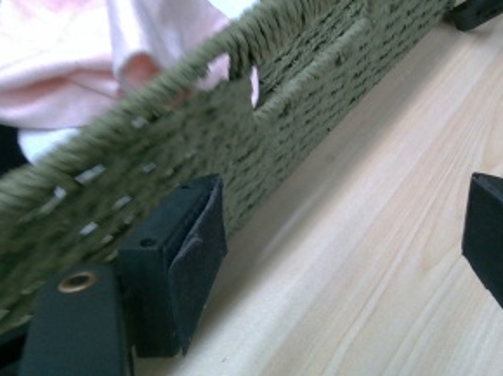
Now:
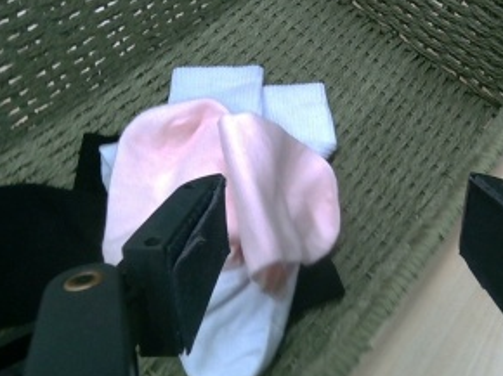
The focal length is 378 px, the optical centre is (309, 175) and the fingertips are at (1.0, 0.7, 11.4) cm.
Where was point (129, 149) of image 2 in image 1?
[15, 4]
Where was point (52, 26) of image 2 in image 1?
out of view
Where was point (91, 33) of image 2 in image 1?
out of view
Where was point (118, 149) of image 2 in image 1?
[1, 2]
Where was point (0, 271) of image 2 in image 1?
out of view
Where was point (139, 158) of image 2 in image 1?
[28, 14]
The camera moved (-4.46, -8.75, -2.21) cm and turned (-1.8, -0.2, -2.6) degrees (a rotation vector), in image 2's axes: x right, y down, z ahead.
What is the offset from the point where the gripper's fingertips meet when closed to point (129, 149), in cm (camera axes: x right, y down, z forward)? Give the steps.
Match in image 1: (15, 4)
Lens distortion: small
Without the rotation = (15, 4) rotated by (1.8, 0.2, 2.6) degrees = (21, -23)
Disparity in y = -23 - 149 = -172 px
Pixels from centre = -23 - 175 = -198 px
Depth = (focal length · move down - pixels from centre · move ahead) / disparity = (378 · (-8.75) - (-198) · (-2.21)) / (-172) = (-3307.5 - 437.58) / (-172) = -3745.08 / (-172) = 21.8 cm
Right of the camera = (x - centre x) · depth / focal length = (129 - 309) · 21.8 / 378 = -10.4 cm
Down from the camera = (y - centre y) · depth / focal length = (149 - 175) · 21.8 / 378 = -1.5 cm
From the fingertips = (right, down, depth) - fingertips = (-10.4, -1.5, 21.8) - (1.0, 0.7, 11.4) = (-11.4, -2.2, 10.4) cm
Is that point where the fingertips would close? no
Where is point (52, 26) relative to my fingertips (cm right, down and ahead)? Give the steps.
Match in image 1: out of view, so can't triangulate
Depth ≈ 23.4 cm
Right of the camera ≈ -16.1 cm
Down from the camera ≈ -9.3 cm
From the fingertips = (right, down, depth) - fingertips = (-16.1, -9.3, 23.4) - (1.0, 0.7, 11.4) = (-17.1, -10.0, 12.0) cm
Is that point where the fingertips would close? no
